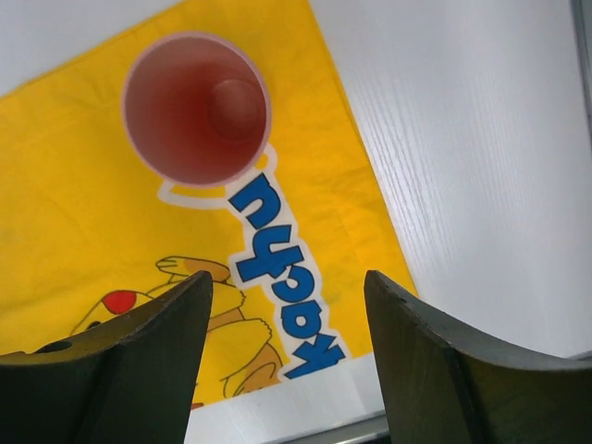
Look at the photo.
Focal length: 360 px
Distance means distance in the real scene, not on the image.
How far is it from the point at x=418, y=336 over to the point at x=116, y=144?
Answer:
0.338m.
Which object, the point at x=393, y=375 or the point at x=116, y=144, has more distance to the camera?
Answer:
The point at x=116, y=144.
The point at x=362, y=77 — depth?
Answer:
0.318m.
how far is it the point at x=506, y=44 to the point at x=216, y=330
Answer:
0.392m.
